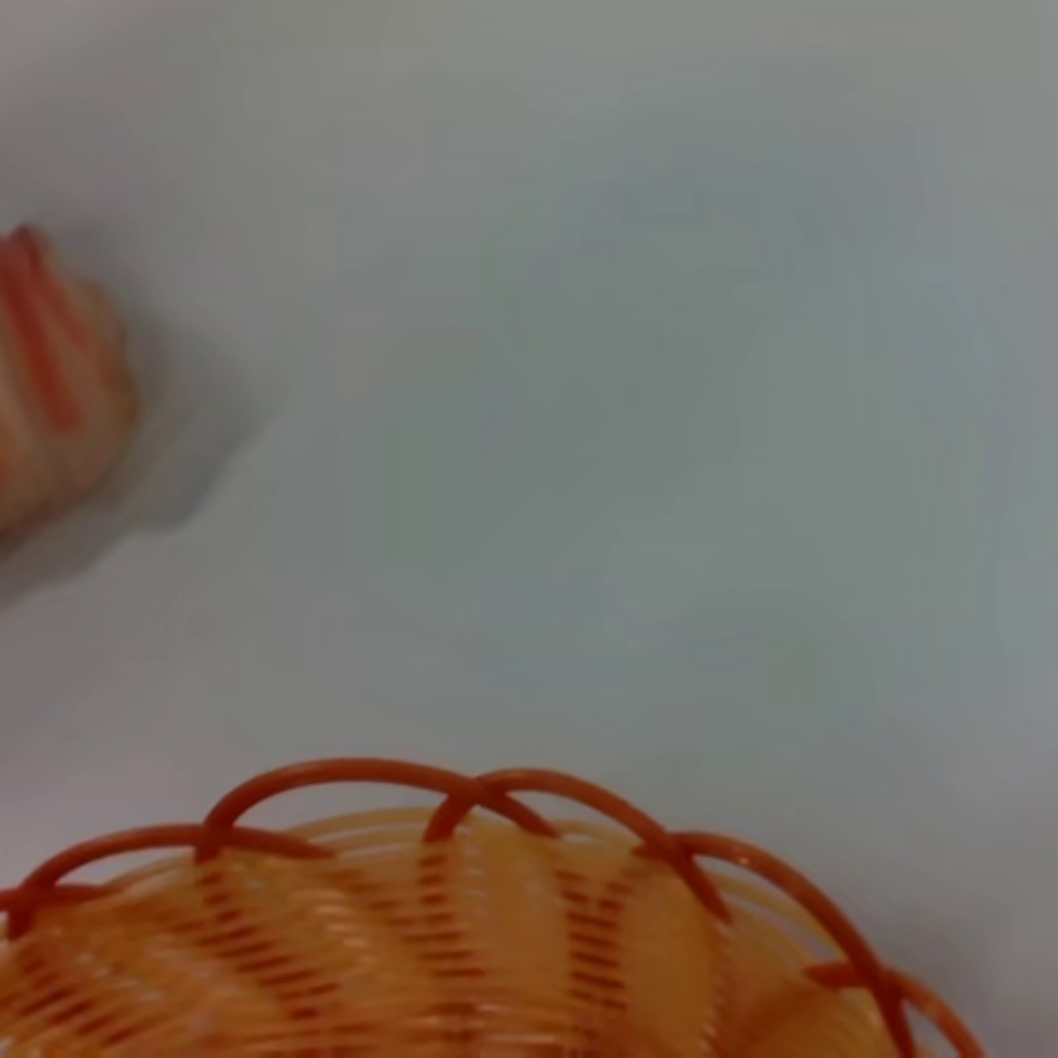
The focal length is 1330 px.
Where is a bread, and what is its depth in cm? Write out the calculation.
Location: (5, 386)
Edges: (28, 228), (28, 532)
Size in the image = 532 − 228 = 304 px
Real size ≈ 6.1 cm
Depth = focal length × real size / size in the image = 1330 × 6.1 / 304 = 26.7 cm
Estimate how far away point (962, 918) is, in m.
0.218
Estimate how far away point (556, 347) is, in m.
0.276
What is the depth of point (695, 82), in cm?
30.4
